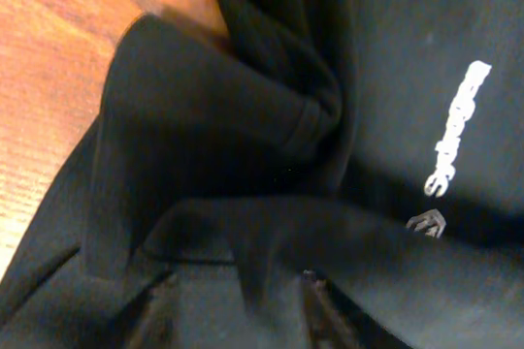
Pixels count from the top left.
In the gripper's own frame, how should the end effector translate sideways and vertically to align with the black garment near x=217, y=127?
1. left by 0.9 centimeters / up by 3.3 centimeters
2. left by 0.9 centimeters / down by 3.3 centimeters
1
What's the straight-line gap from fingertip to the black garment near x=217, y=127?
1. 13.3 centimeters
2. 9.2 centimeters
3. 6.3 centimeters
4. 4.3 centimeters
3
